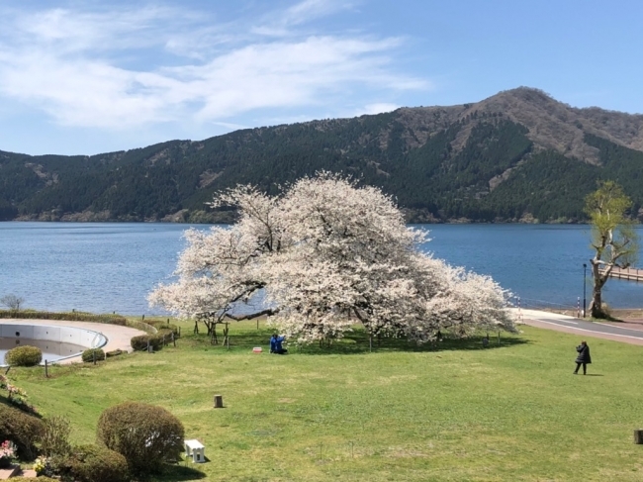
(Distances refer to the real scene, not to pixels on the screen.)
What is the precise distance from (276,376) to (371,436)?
368 inches

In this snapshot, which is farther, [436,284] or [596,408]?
[436,284]

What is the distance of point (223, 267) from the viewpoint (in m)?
41.8

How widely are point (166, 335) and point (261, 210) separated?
10793 millimetres

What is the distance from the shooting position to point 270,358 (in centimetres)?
3044

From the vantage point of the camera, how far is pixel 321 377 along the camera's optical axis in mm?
25484

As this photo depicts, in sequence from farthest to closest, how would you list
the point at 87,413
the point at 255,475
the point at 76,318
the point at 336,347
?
the point at 76,318 → the point at 336,347 → the point at 87,413 → the point at 255,475

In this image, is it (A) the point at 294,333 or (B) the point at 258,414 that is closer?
(B) the point at 258,414

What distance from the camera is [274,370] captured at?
1062 inches

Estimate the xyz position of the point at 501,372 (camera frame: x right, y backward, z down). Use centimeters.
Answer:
(803, -2684, 589)

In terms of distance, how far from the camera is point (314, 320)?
1417 inches

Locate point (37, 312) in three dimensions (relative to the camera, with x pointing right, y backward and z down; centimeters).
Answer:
(-2449, -5166, 613)

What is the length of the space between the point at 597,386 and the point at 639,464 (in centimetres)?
969

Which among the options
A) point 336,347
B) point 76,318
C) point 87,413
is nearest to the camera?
point 87,413

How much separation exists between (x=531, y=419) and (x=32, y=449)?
14463mm

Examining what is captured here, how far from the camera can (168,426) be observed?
12859 mm

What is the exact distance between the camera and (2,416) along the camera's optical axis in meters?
11.8

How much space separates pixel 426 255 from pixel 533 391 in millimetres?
23207

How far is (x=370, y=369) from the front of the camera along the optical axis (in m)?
27.5

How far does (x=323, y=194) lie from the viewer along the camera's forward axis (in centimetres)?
3931

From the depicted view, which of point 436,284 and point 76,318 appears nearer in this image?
point 436,284

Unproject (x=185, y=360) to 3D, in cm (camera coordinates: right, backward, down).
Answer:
(-669, -2952, 589)

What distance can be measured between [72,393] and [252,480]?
11.0 meters
